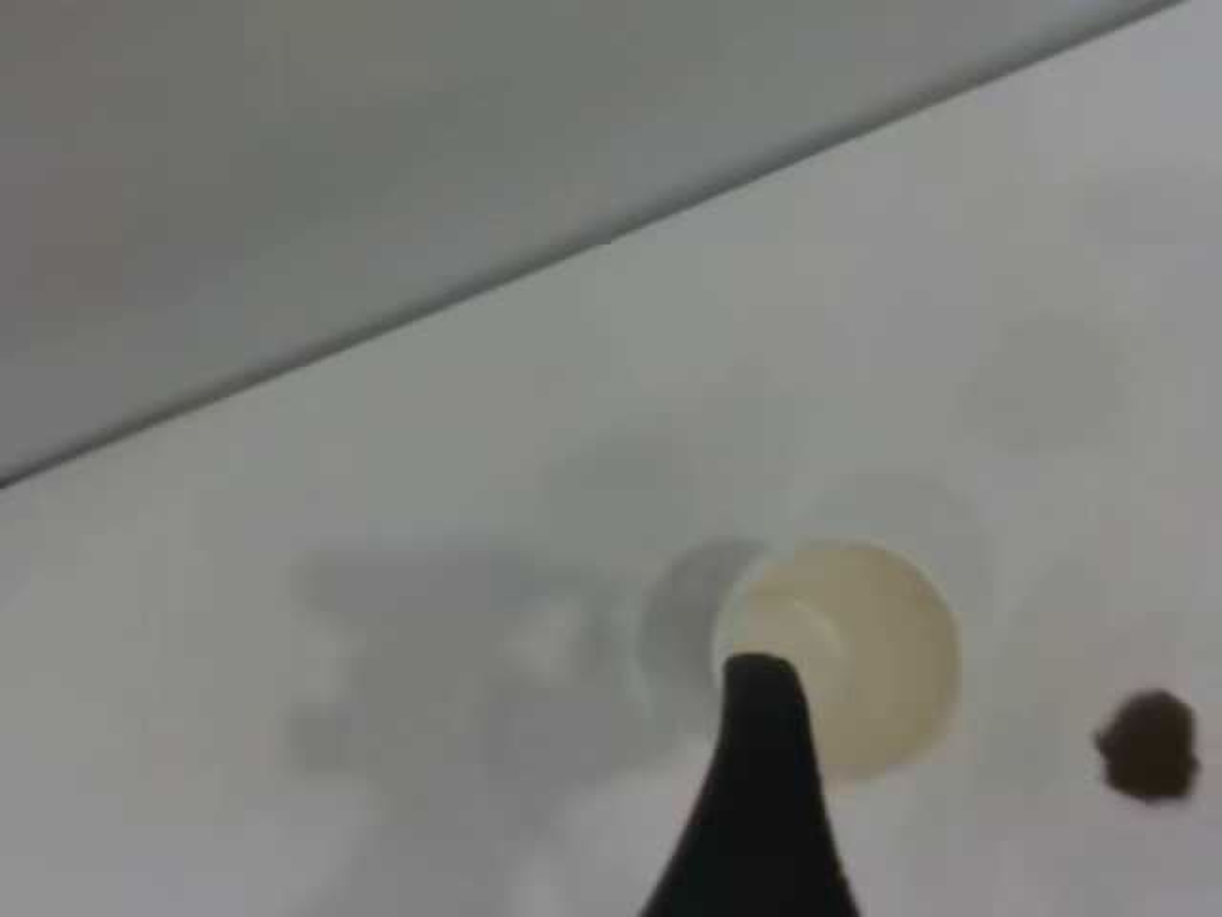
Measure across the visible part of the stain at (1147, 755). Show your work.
Actual size ≈ 4.9 cm
Endpoints: (1142, 691), (1151, 803)
Apparent size = √((1151 − 1142)² + (803 − 691)²) = 112 px
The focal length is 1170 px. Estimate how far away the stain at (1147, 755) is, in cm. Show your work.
Depth = focal length × actual size ÷ apparent size = 1170 × 4.9 ÷ 112 = 51.2 cm
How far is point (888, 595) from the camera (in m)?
0.532
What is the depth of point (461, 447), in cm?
53.3
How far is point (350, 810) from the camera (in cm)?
50.5
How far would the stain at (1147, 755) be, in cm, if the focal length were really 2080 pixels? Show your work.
Depth = focal length × actual size ÷ apparent size = 2080 × 4.9 ÷ 112 = 91.0 cm
